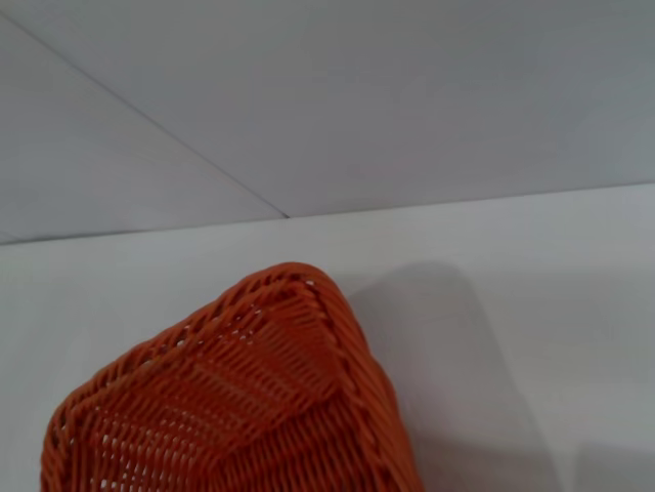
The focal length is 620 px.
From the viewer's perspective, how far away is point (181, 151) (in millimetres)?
391

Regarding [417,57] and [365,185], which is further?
[365,185]

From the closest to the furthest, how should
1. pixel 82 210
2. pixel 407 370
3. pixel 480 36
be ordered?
pixel 480 36 < pixel 407 370 < pixel 82 210

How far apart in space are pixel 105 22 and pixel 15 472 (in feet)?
1.274

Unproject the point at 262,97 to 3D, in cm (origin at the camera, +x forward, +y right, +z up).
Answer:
(32.1, -3.7, 7.7)

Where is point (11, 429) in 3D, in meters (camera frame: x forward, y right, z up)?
(0.524, -0.270, -0.153)

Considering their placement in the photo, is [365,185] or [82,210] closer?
[365,185]

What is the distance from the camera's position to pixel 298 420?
0.379 metres

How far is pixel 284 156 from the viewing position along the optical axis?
0.375 m

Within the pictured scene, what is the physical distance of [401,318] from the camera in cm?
38.2

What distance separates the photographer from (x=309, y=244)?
44.0cm

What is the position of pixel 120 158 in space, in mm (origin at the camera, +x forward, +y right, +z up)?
(419, -144, 60)

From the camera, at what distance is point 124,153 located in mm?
409

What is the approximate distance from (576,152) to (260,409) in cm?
23.8

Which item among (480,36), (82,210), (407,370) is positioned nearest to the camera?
(480,36)

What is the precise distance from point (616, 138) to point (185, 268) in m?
0.321

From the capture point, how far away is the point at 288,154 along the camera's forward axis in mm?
373

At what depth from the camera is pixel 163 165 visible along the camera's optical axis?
0.416 m

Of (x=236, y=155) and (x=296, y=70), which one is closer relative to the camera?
(x=296, y=70)

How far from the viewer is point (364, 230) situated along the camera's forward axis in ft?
1.386

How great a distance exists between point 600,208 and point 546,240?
0.034 m

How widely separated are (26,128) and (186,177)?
0.338 ft

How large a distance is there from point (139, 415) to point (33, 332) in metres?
0.235
